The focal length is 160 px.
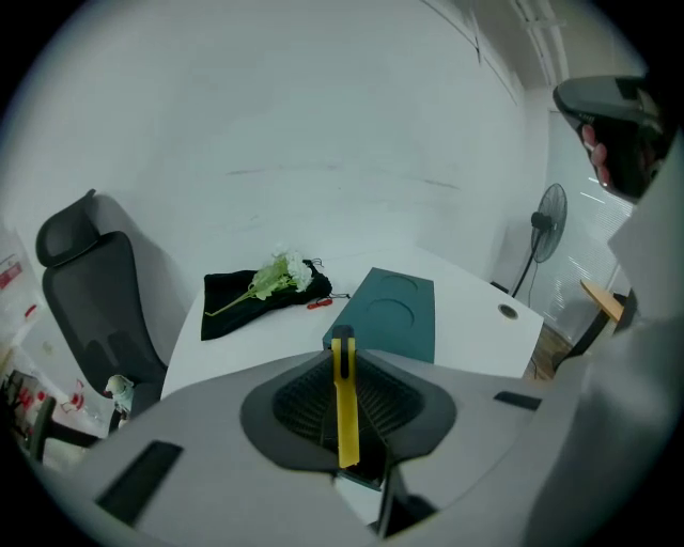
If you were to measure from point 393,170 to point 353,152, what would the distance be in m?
0.186

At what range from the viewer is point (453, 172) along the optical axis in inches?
26.61

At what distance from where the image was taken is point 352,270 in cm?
53.9

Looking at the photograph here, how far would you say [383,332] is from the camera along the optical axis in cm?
23.1

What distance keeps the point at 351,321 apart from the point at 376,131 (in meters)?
0.615

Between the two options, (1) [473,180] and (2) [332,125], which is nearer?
(2) [332,125]

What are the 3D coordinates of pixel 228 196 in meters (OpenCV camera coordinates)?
(-0.319, -0.219, 0.375)

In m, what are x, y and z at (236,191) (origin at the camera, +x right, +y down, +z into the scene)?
(-0.295, -0.231, 0.380)

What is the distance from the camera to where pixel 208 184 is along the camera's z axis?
1.102 ft

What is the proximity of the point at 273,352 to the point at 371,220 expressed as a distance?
0.548 m

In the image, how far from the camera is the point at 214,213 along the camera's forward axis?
37.7 centimetres

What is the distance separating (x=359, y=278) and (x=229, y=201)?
17.72 inches

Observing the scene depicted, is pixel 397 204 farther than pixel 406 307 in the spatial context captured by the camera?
Yes

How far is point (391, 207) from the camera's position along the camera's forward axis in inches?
24.46

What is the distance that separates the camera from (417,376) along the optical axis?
63 millimetres

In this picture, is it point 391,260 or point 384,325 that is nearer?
point 384,325

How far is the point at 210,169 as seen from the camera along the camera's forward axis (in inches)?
12.57

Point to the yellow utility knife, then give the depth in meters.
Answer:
(344, 411), 0.096 meters
